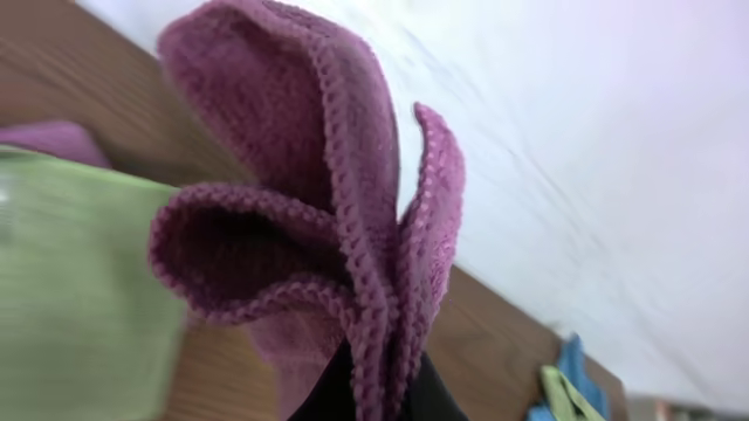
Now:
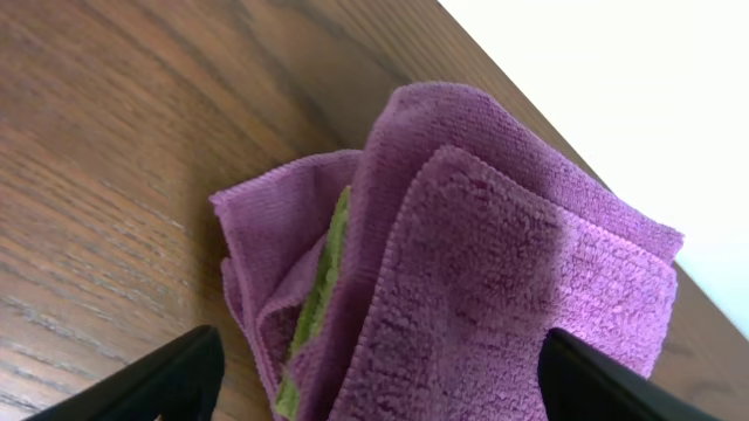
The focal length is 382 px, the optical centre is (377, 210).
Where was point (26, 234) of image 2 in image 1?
out of view
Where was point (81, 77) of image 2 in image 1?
out of view
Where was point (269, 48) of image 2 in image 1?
out of view
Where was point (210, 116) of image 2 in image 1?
out of view
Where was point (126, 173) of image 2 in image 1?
out of view
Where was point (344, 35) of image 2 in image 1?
out of view
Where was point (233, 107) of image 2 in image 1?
out of view
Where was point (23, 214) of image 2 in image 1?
out of view
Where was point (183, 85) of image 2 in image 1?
out of view
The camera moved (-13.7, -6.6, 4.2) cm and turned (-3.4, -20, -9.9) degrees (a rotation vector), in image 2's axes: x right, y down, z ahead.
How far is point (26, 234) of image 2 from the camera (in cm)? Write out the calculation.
Same point in image 1: out of view, so can't triangulate
Depth ~ 14.0 cm
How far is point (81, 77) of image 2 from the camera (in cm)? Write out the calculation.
Same point in image 1: out of view, so can't triangulate
Depth ~ 15.3 cm
